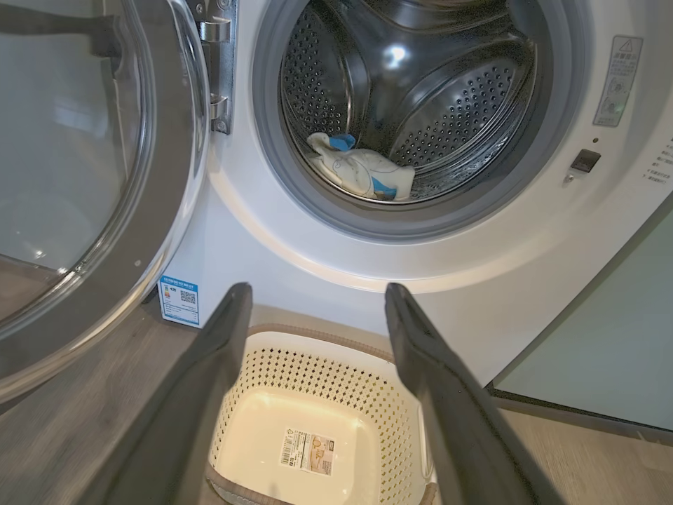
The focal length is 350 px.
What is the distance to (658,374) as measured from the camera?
20.96 inches

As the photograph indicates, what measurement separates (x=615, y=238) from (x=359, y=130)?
18.63 inches

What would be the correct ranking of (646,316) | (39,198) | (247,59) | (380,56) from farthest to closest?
(380,56) > (646,316) > (247,59) > (39,198)

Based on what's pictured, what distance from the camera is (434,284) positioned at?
1.576 ft

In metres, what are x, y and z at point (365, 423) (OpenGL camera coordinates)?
(0.048, -0.282, -0.575)

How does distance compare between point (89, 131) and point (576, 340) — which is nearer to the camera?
point (89, 131)

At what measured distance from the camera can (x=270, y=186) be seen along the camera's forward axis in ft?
1.407

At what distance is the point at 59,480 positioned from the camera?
43.6cm

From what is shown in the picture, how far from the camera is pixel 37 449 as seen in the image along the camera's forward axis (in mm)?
456

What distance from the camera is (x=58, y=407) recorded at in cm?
50.5

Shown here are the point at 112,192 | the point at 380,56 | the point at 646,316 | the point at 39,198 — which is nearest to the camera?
the point at 39,198

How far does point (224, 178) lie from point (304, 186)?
101 mm

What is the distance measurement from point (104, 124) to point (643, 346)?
69.9 centimetres

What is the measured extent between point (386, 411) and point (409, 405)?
59 millimetres

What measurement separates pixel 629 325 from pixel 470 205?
0.289 m

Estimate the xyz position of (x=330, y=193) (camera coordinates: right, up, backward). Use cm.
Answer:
(-0.8, 7.9, -46.6)

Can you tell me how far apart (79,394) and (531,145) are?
71.5 centimetres

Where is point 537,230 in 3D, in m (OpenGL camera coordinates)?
(0.236, 0.026, -0.413)

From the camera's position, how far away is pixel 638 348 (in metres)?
0.500

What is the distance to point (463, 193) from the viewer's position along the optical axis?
1.423 feet

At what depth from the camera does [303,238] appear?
0.474 m

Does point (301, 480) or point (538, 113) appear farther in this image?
point (301, 480)

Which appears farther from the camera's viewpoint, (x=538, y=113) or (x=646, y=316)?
(x=646, y=316)
